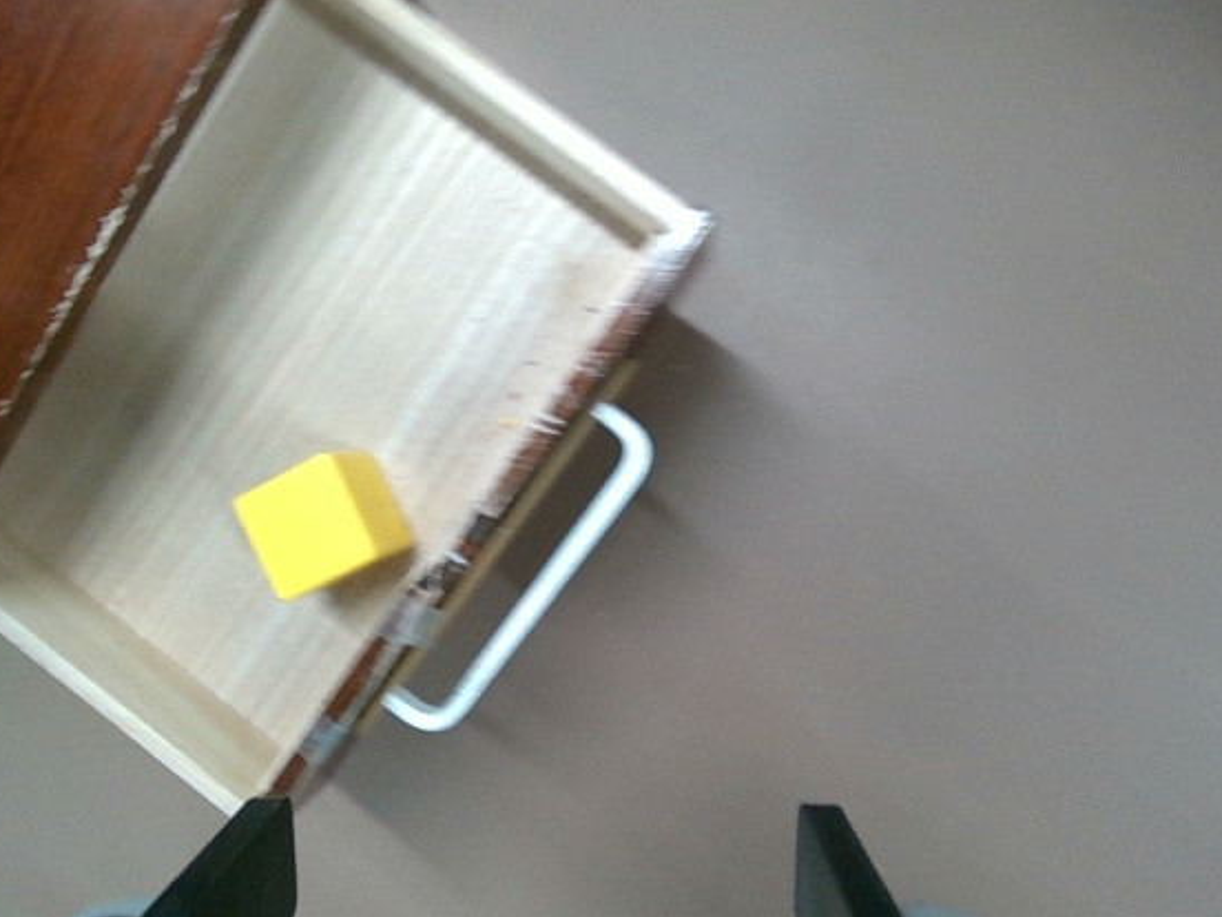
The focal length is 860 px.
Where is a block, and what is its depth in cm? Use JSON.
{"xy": [326, 523], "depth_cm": 35.7}
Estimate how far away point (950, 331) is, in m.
0.464
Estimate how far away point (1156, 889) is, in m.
0.453
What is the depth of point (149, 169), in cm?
32.0
